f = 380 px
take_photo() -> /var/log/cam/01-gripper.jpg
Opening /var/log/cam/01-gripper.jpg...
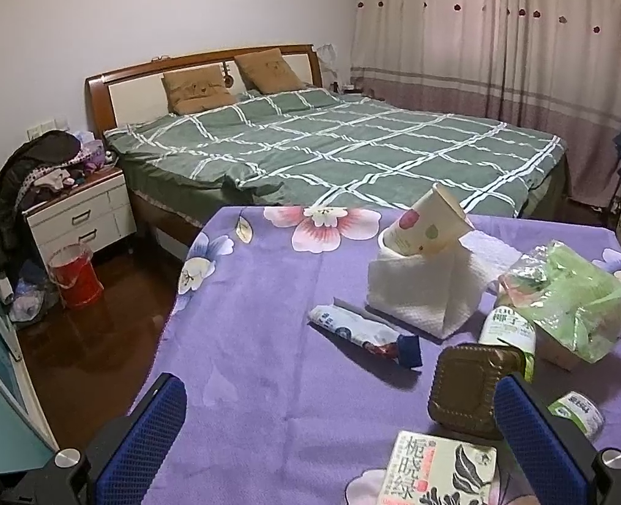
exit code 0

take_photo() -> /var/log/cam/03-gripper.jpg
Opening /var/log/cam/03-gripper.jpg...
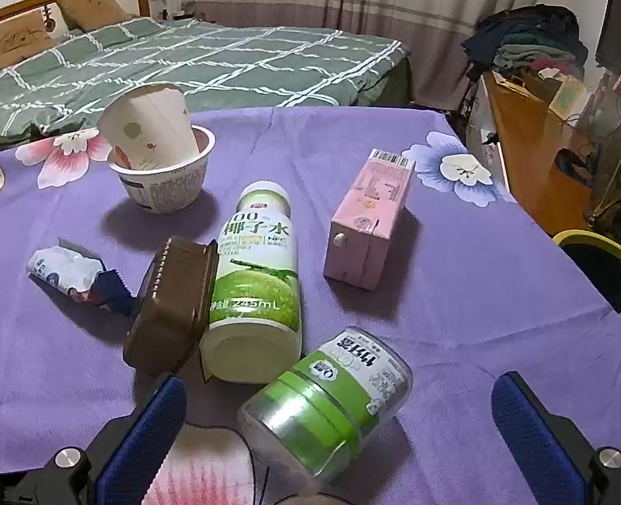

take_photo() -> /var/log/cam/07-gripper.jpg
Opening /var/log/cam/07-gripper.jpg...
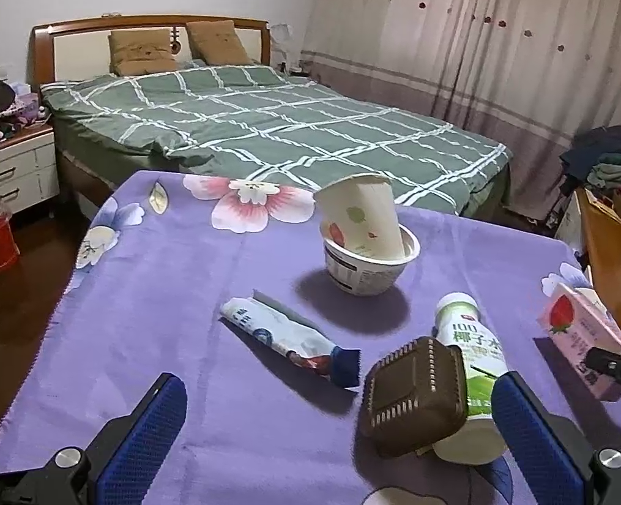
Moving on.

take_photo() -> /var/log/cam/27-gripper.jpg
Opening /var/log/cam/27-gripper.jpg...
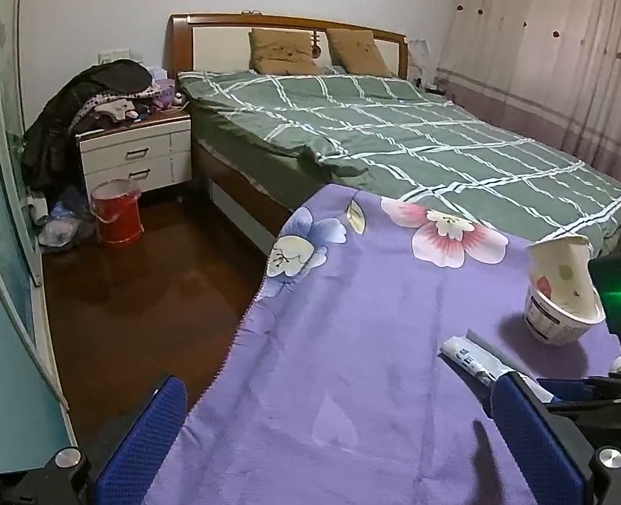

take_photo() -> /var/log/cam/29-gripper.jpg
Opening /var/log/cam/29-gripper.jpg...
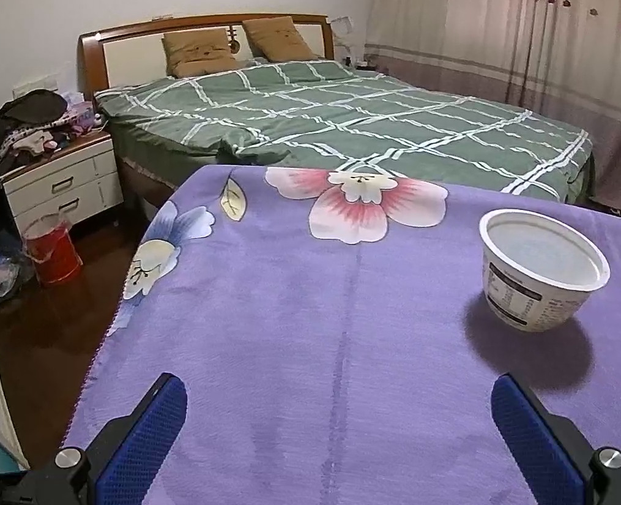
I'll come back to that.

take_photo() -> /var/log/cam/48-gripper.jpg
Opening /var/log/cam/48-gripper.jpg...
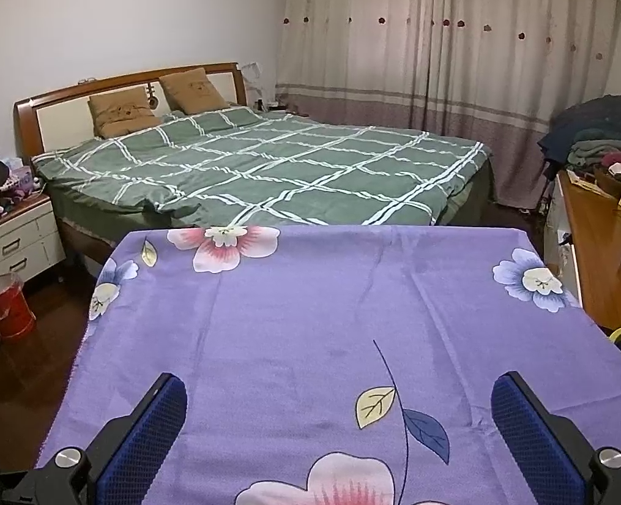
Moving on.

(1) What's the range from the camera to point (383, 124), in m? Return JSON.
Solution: {"answer_m": 3.1}
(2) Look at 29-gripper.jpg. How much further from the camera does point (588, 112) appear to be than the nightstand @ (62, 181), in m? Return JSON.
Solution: {"answer_m": 0.6}
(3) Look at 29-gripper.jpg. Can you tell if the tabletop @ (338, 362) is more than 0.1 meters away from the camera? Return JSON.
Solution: {"answer": true}
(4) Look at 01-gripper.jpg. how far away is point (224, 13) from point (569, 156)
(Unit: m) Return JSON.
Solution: {"answer_m": 2.8}
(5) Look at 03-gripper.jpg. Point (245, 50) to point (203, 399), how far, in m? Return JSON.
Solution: {"answer_m": 1.6}
